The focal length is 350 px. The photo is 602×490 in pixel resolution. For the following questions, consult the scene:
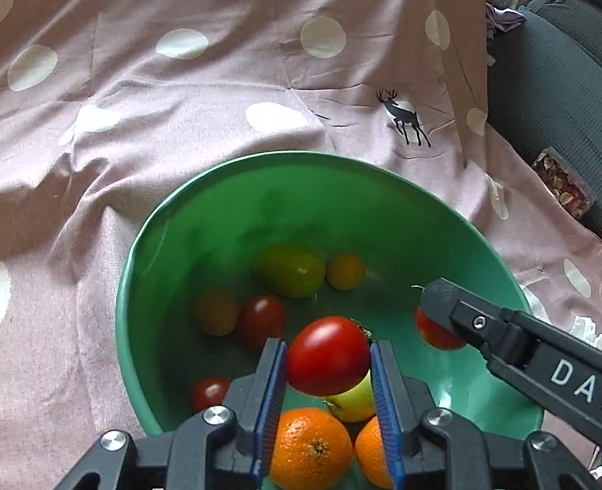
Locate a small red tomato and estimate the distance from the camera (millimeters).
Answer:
(209,392), 146 millimeters

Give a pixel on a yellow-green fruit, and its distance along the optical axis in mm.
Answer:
(356,399), 158 mm

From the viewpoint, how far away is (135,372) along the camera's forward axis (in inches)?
3.75

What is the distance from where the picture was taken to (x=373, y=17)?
42.9 cm

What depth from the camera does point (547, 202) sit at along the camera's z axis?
451 millimetres

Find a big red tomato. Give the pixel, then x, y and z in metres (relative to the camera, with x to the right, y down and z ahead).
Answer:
(327,356), at (0.008, 0.035, 0.107)

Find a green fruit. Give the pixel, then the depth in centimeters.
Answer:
(287, 269), 20.7 centimeters

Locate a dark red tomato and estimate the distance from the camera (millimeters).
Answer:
(262, 319), 182 millimeters

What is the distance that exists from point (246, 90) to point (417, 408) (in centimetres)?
38.6

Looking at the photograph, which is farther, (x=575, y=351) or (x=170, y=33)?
(x=170, y=33)

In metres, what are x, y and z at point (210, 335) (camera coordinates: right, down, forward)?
(-0.050, 0.049, 0.183)

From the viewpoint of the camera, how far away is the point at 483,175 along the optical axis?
1.373 feet

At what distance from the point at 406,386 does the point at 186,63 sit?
0.41 meters

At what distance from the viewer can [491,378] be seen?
0.549ft

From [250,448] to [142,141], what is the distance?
0.890ft

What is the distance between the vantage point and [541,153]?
45.5cm

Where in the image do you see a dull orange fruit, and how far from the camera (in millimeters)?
(216, 312), 181 millimeters

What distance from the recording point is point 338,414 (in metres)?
0.16

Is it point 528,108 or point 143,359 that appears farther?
point 528,108

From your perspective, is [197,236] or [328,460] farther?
[197,236]

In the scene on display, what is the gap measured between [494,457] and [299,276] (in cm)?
15.7

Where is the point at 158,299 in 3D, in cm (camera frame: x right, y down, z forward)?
(-6.6, 2.4, 15.1)

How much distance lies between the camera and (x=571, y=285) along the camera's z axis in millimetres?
371
